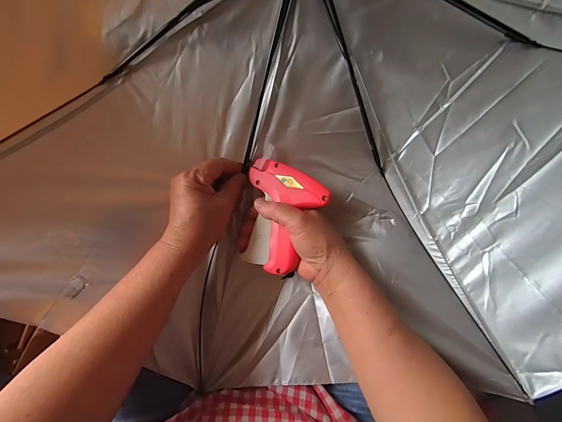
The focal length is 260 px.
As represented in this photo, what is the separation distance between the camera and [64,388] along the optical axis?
19.0cm

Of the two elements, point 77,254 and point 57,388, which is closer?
point 57,388

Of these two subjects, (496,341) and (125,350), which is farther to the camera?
(496,341)

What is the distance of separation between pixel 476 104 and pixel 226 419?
424 millimetres

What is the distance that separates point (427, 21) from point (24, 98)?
0.416 m

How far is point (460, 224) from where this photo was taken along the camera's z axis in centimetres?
29.1

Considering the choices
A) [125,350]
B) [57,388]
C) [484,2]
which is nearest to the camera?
[57,388]

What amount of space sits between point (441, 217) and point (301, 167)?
6.89 inches

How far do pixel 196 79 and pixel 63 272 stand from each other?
245 millimetres

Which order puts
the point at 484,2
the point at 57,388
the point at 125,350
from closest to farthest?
the point at 57,388, the point at 125,350, the point at 484,2

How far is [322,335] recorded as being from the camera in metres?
0.309

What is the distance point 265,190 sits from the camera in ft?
0.996

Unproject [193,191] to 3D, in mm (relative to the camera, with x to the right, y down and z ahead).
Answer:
(-90, -20, 265)

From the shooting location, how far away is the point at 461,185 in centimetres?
29.1

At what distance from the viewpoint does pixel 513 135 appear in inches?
10.48

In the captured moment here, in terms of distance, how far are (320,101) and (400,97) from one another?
88mm

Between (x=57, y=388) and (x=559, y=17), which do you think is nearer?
(x=57, y=388)

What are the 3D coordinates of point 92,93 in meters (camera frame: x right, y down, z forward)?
(-0.207, -0.128, 0.281)

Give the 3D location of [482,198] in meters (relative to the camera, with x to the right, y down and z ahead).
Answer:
(0.220, -0.013, 0.281)

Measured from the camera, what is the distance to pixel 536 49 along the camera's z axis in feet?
0.833

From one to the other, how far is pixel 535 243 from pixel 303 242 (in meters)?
0.230

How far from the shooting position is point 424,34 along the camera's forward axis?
26.6cm

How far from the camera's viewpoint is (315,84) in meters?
0.289
